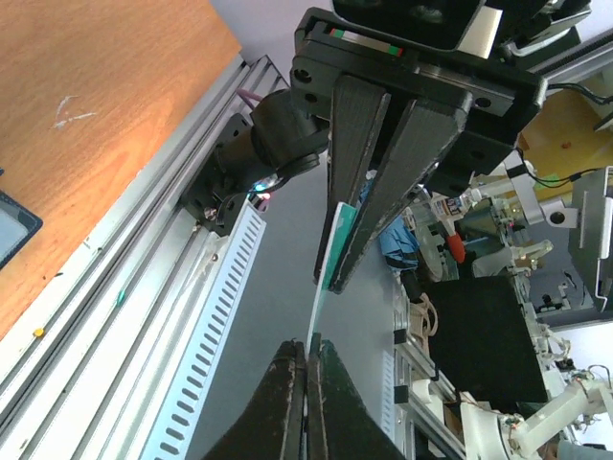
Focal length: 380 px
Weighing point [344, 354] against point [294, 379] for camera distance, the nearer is point [294, 379].
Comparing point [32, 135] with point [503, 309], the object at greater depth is point [503, 309].
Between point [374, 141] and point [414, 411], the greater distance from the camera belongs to point [414, 411].
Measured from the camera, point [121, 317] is 12.1 in away.
